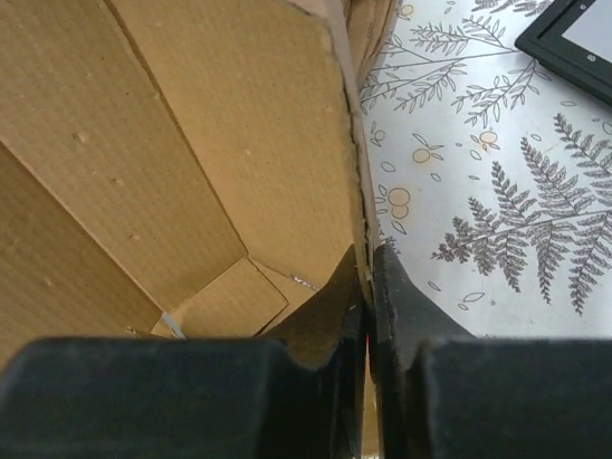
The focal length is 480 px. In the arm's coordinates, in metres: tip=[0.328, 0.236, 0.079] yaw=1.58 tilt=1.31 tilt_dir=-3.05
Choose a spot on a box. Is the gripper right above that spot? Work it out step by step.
Box: at (133, 190)
Where the gripper would land: (425, 304)
Offset right in the picture ≈ -0.084 m
Offset up in the picture ≈ 0.028 m
Picture right, in the arm's axes = (cos(yaw), sin(yaw)) = (cos(1.58), sin(1.58)) = (-0.009, 1.000)
Picture up, in the arm's axes = (-sin(yaw), cos(yaw)) = (-1.000, -0.009)
Move = offset right × picture right + offset up × picture up = -0.084 × (-0.009, 1.000) + 0.028 × (-1.000, -0.009) = (-0.027, -0.084) m
Goal = tip + move = (0.328, 0.236) + (-0.027, -0.084) = (0.301, 0.152) m
Length of the move = √((-0.027)² + (-0.084)²) = 0.088 m
Lined up (within 0.02 m)? 0.088 ≥ 0.02, so no
